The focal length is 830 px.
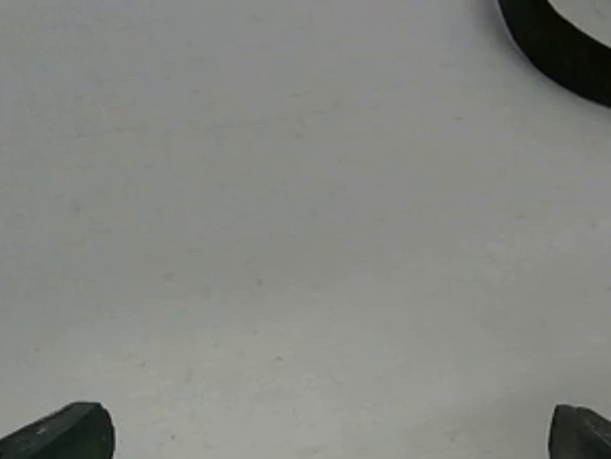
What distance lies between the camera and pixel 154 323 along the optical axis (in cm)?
35.7

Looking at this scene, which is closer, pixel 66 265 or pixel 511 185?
pixel 66 265

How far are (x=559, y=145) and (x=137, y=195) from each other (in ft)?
0.752

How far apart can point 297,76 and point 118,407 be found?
0.681 feet

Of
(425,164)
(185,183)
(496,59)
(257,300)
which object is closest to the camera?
(257,300)

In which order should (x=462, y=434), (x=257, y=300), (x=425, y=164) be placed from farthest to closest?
(x=425, y=164), (x=257, y=300), (x=462, y=434)

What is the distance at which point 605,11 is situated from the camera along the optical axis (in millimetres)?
530

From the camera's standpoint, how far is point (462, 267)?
1.310 feet

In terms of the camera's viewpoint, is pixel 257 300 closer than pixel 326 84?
Yes

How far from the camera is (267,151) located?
0.421 meters

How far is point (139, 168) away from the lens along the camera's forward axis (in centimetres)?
40.3

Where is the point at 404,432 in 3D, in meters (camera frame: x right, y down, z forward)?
(0.042, 0.087, 0.345)

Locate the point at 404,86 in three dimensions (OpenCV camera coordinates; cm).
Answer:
(5.5, -7.7, 46.2)

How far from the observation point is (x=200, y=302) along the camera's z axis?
1.203 feet

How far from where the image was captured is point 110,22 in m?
0.454

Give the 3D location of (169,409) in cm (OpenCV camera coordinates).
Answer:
(-5.6, 7.4, 33.6)

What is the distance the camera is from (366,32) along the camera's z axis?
482 millimetres

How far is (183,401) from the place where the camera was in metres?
0.339

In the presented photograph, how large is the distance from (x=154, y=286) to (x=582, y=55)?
267 mm

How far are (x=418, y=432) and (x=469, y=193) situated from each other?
5.42 inches

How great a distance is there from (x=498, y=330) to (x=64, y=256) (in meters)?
0.200

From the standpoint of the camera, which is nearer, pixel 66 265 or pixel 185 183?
pixel 66 265

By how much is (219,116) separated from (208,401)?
0.510 feet
